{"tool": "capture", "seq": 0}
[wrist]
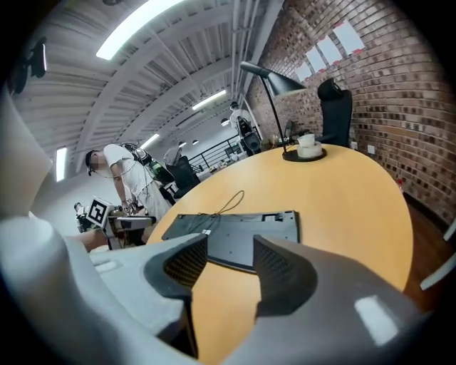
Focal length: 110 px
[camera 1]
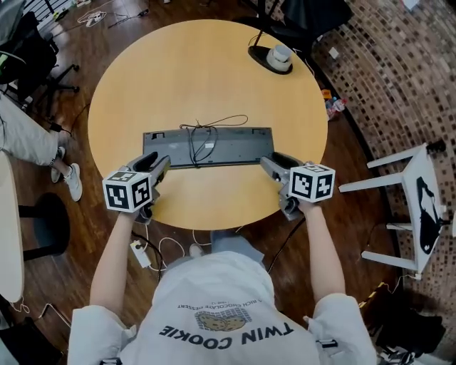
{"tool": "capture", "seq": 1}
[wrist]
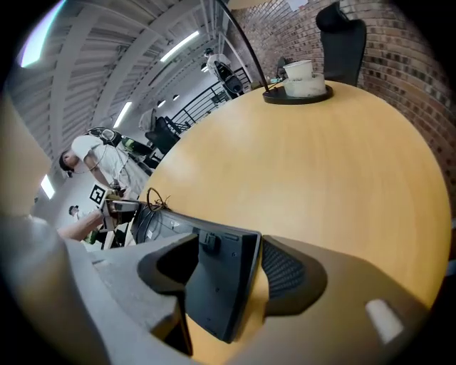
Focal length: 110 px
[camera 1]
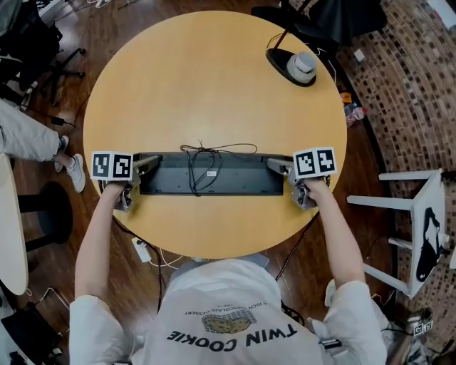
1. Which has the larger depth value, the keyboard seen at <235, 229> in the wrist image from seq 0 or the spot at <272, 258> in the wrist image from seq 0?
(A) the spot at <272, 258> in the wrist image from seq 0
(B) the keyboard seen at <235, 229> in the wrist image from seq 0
(B)
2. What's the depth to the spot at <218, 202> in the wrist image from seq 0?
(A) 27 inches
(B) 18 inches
(B)
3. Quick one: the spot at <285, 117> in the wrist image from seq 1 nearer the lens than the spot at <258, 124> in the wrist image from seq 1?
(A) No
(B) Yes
(B)
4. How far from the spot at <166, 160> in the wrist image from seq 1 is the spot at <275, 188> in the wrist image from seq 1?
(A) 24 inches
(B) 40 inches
(A)
